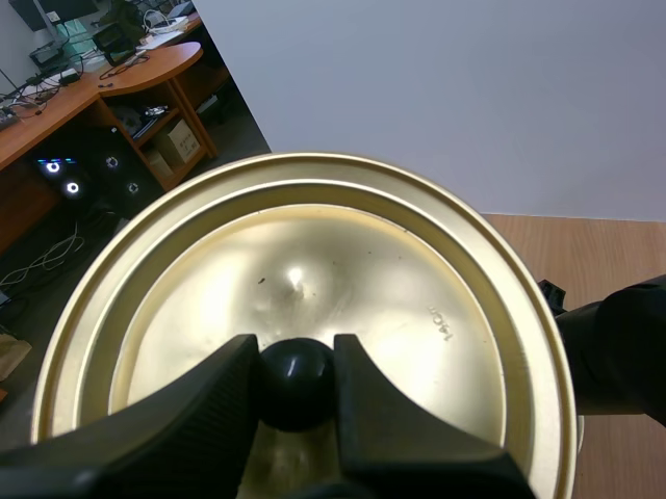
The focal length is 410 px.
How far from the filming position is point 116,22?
2.159 metres

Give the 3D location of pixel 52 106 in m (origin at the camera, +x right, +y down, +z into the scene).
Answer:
(-1.400, -0.693, 1.948)

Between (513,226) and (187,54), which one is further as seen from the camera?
(187,54)

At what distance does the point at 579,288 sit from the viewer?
469 mm

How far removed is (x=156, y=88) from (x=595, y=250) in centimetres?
237.7

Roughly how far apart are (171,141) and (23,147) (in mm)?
738

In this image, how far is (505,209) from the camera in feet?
1.888

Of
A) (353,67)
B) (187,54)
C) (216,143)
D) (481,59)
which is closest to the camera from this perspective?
(481,59)

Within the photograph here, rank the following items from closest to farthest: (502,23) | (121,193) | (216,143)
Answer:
(502,23), (121,193), (216,143)

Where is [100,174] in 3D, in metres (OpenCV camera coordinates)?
(-1.163, -0.362, 1.945)

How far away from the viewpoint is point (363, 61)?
1.584 feet

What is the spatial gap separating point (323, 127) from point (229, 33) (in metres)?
0.169

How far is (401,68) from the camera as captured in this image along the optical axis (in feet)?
1.547

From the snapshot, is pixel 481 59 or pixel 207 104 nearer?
pixel 481 59

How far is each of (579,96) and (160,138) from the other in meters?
2.258

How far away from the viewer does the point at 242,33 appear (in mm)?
510

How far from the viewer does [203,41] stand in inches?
98.61

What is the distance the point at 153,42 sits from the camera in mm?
2211

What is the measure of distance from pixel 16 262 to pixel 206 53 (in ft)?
5.873

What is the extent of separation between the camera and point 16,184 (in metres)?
2.080

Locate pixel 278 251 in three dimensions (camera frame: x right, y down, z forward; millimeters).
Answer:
(-23, 1, 154)

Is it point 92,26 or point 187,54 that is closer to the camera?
point 187,54

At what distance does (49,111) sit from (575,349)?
2.371 meters
